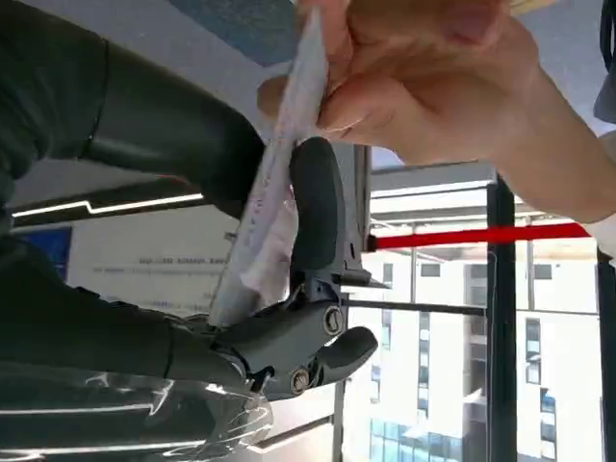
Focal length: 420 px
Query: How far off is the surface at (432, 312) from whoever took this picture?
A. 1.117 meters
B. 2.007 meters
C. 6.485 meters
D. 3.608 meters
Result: D.
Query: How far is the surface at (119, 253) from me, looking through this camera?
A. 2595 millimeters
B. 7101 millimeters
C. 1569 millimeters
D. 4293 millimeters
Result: D.
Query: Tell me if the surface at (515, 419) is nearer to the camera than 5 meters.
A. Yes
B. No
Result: A.
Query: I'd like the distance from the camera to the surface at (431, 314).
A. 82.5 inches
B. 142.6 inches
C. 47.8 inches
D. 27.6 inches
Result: B.
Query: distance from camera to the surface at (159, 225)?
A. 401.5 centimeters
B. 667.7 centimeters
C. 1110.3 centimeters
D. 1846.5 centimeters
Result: A.
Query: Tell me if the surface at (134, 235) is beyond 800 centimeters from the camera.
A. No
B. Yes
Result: A.
